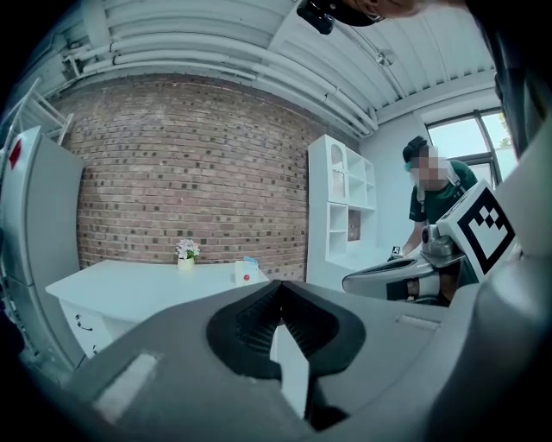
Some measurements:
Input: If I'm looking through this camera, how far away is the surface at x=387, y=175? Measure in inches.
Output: 58.1 inches, roughly.
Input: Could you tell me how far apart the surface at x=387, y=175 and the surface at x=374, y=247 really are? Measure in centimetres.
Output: Around 102.8 centimetres, point to point.
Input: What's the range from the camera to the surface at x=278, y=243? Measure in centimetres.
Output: Somewhere near 116.5 centimetres.
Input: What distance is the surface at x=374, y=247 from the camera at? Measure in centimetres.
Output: 148.0 centimetres or so.
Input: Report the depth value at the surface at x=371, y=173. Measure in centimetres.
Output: Roughly 147.2 centimetres from the viewpoint.
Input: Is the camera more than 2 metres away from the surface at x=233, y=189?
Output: nope
